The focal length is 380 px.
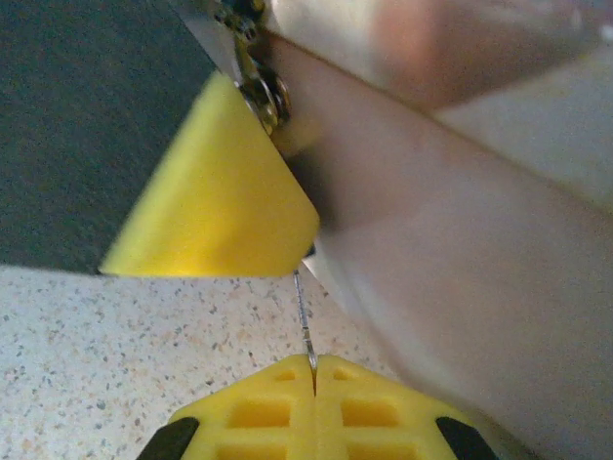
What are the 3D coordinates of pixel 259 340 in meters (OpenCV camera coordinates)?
(-0.020, 0.046, 0.159)

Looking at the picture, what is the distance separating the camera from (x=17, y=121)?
0.164ft

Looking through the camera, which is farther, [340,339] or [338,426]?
[340,339]

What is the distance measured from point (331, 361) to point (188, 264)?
0.139 ft

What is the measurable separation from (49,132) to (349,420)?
0.226 feet

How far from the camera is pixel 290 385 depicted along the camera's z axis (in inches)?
2.96

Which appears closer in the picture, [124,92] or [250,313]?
[124,92]

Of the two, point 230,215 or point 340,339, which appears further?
point 340,339

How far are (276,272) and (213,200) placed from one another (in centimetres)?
2.4

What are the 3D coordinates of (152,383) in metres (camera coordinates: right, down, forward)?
(-0.064, 0.064, 0.159)

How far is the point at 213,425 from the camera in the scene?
62 mm

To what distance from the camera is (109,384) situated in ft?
0.536

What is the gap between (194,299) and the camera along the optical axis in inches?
7.08

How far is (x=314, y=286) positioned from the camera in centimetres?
16.8

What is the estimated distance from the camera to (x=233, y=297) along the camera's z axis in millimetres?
175

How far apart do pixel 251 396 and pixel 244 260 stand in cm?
2.6

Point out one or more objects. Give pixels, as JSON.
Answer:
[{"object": "key", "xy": [303, 313]}]

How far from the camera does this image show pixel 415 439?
5.8cm
